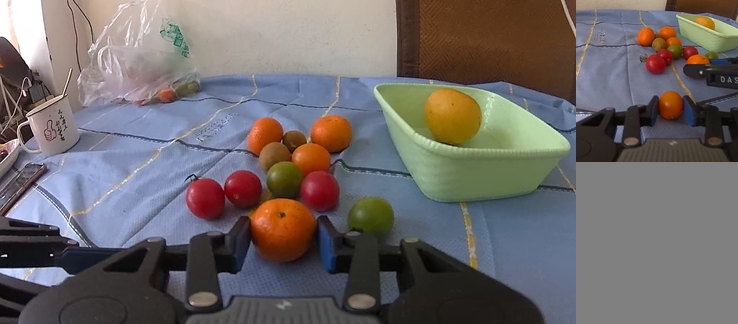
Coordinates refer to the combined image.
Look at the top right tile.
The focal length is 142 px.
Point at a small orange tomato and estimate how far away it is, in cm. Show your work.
Position in the image: (670, 105)
Edges: (671, 90), (671, 119)
Size in pixels = 119 - 90 = 29 px
Real size ≈ 3.1 cm
Distance from the camera = focal length * real size / size in pixels = 142 * 3.1 / 29 = 15.2 cm
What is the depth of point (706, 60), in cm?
22.6
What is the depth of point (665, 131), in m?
0.140
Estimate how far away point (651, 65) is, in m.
0.208
